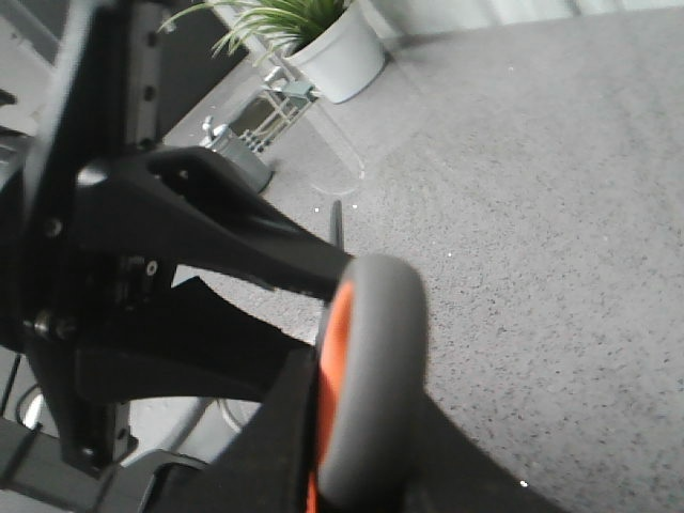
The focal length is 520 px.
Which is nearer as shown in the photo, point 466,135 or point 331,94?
point 466,135

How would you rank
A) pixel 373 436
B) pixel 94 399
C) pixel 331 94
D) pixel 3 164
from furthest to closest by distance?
pixel 331 94
pixel 94 399
pixel 3 164
pixel 373 436

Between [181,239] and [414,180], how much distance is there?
51.9 cm

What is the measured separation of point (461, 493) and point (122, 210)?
0.386 ft

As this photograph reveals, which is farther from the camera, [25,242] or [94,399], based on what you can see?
[94,399]

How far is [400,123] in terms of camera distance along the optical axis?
2.564ft

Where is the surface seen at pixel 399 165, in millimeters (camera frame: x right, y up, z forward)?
(70, 106, 691)

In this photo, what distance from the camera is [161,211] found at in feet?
0.466

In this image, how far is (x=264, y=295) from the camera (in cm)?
67.9

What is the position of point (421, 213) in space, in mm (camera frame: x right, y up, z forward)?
(84, 36, 580)

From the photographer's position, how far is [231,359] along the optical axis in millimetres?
165

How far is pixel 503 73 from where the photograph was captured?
0.682 meters

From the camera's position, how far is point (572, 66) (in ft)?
1.937

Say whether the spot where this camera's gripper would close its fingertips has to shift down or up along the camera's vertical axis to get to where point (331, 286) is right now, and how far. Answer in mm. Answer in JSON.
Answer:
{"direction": "up", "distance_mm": 21}

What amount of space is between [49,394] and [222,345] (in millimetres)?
59

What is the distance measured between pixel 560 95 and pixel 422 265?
0.244 m

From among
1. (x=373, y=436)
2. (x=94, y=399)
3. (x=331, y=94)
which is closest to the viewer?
(x=373, y=436)

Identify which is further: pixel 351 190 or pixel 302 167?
pixel 302 167

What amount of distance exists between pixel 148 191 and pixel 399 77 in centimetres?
83.6

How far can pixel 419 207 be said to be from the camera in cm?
59.0

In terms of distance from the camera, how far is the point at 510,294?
1.384ft

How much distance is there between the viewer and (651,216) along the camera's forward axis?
389 mm

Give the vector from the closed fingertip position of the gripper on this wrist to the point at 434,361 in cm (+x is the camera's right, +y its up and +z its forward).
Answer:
(7.1, -6.2, 30.6)

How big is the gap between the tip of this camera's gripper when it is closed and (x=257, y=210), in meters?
0.065

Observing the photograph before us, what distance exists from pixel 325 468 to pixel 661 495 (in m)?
0.276

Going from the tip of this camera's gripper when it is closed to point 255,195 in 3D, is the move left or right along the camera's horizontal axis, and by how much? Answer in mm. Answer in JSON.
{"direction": "left", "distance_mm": 29}

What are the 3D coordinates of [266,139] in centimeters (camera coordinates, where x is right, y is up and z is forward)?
(-17.6, 23.4, 115.9)
